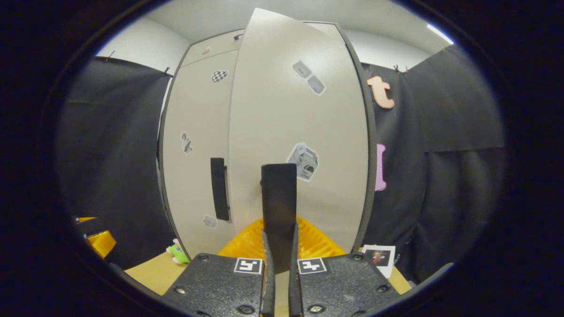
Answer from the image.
- Is the spot at column 222, row 96 or is the spot at column 309, row 63 the farther one from the camera?
- the spot at column 222, row 96
- what's the gap in depth from the spot at column 215, row 235 to the spot at column 386, row 177
Answer in centimeters. No need to be exact. Don't use digits.
- forty-three centimetres
- Relative to the camera, is the spot at column 380, row 86 farther off than the spot at column 266, row 212? (Y/N)
- Y
- Let me know the depth of the spot at column 391, row 229. Answer in centimeters. No need to be exact. Don't use digits.
- seventy-four centimetres
- Please compute the straight-line distance between the spot at column 309, row 63 and the spot at column 391, row 229. Answer in centimeters. No need to be exact. Don't use digits.
- one hundred eighteen centimetres
